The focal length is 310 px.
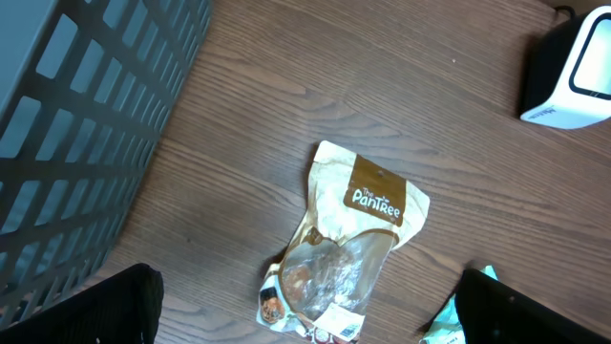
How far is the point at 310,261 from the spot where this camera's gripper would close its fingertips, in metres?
0.251

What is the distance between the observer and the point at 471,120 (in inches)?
15.97

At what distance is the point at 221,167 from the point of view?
36.3 centimetres

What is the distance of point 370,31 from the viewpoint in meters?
0.393

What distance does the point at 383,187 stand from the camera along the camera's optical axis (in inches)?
13.41

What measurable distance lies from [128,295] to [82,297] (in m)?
0.014

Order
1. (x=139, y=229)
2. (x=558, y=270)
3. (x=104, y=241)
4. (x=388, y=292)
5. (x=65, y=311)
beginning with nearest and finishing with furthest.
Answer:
(x=65, y=311) < (x=104, y=241) < (x=139, y=229) < (x=388, y=292) < (x=558, y=270)

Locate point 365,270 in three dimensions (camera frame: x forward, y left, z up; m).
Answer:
(0.330, -0.062, -0.104)

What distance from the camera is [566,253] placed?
16.33 inches

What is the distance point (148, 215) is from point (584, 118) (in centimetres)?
53.3

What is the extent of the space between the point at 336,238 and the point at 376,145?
0.127 m

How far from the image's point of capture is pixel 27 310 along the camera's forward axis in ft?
0.654

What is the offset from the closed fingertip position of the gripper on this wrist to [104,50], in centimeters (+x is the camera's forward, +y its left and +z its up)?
(7.1, 10.8, 10.0)

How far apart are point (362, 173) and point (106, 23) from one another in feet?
0.849

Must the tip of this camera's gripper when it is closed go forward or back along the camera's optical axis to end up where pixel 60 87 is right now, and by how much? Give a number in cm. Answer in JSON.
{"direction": "forward", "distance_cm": 4.8}

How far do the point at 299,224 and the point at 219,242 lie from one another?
9.5 centimetres

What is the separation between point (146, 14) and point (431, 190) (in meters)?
0.350

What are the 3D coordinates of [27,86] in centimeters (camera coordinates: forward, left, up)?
(12.4, 11.3, 3.5)

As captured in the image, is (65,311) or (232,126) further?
(232,126)

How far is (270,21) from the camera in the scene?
1.239ft

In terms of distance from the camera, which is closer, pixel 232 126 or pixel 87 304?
pixel 87 304

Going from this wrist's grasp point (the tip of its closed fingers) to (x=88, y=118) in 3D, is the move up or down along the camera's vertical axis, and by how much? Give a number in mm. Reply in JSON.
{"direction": "up", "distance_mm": 65}

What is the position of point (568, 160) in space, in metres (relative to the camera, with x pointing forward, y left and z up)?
(0.421, -0.360, 0.018)

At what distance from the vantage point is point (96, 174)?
21.9 centimetres

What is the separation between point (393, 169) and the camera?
0.390m

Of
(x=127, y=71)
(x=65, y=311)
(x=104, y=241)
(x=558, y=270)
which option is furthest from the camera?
(x=558, y=270)

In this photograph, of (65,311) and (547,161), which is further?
(547,161)
